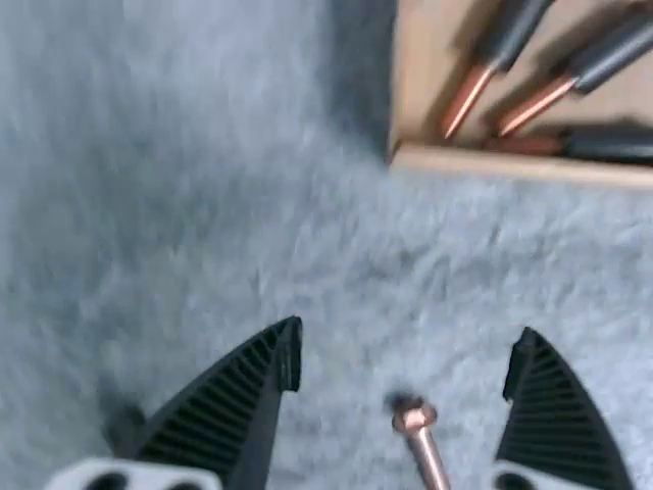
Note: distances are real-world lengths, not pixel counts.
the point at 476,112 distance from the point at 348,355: 5 inches
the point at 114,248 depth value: 8 inches
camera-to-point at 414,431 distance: 8 inches
